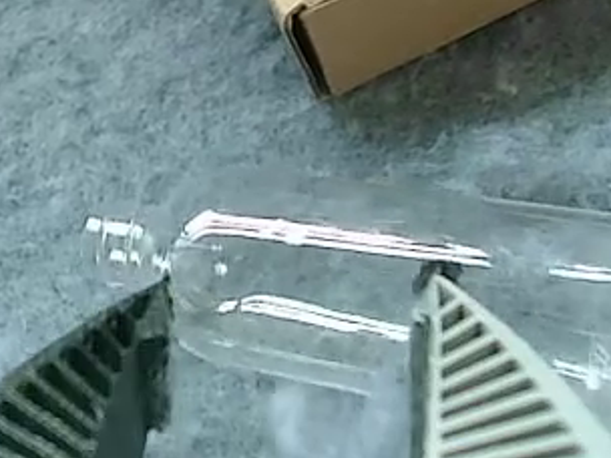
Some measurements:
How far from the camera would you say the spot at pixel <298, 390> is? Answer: Approx. 20.2 cm.
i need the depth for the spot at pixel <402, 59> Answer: Approx. 21.1 cm.
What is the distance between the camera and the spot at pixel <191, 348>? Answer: Approx. 20.0 cm.
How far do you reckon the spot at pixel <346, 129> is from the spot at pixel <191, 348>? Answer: Approx. 6.3 cm.
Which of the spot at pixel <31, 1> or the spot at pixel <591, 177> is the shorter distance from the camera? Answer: The spot at pixel <591, 177>.
